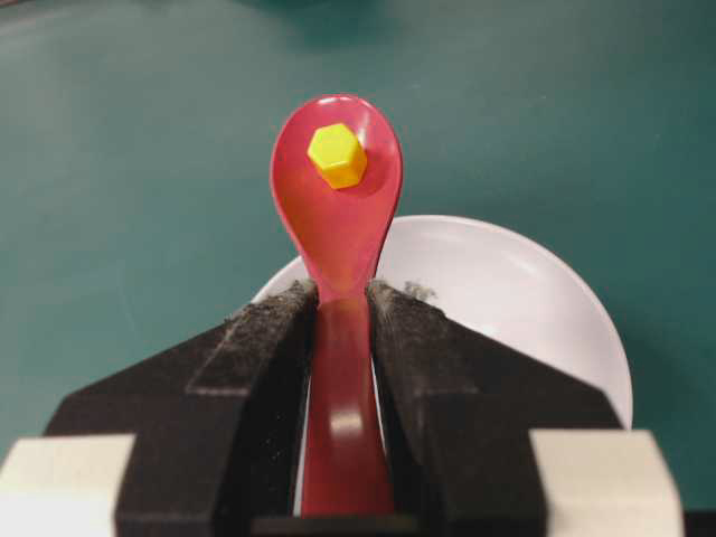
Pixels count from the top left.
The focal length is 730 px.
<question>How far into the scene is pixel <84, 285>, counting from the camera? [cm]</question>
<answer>41.5 cm</answer>
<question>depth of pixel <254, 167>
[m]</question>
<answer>0.442 m</answer>
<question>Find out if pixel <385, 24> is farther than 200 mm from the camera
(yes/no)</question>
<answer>yes</answer>
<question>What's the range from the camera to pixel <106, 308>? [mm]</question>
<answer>402 mm</answer>
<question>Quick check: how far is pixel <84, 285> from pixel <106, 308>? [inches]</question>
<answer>1.0 in</answer>
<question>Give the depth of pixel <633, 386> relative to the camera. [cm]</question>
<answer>31.5 cm</answer>
